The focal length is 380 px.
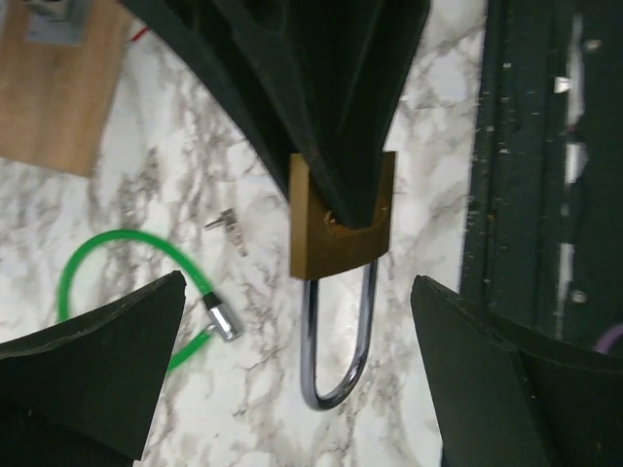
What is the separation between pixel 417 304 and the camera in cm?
13.7

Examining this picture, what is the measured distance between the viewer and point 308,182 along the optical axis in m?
0.125

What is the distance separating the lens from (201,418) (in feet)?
1.423

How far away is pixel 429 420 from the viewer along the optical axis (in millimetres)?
372

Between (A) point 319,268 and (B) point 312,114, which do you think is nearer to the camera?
(B) point 312,114

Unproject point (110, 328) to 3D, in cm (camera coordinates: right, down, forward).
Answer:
(-5.0, 2.2, 9.2)

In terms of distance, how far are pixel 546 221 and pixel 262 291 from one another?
0.977ft

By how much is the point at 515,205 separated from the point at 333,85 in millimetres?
323

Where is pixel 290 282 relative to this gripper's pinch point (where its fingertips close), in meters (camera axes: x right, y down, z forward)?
(-0.020, 0.030, 0.271)

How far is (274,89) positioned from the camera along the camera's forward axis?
3.96 inches

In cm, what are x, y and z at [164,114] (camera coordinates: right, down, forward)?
(-19.0, -15.8, 48.4)

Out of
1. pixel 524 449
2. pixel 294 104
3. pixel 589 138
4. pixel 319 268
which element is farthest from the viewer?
pixel 589 138

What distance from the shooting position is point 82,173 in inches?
19.45

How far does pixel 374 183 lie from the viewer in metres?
0.138

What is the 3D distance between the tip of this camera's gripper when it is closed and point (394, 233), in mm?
265

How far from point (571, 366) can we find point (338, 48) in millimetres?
95

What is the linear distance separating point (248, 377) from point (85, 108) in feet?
1.346

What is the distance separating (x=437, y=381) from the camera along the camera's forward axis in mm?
112

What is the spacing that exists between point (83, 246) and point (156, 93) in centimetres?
22.0

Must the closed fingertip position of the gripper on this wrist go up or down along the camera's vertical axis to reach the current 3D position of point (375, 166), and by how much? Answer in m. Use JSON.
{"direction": "up", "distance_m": 0.044}

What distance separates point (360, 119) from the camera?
0.124 metres

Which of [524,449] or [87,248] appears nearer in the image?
[524,449]

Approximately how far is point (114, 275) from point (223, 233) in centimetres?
16.1

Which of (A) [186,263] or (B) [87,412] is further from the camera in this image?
(A) [186,263]

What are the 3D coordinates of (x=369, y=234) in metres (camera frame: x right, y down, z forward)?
(0.022, -0.001, 0.151)

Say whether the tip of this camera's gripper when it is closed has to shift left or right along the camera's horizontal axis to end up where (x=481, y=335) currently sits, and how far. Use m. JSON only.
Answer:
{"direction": "right", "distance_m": 0.045}

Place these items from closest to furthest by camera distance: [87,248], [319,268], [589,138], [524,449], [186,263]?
[524,449] < [319,268] < [589,138] < [186,263] < [87,248]
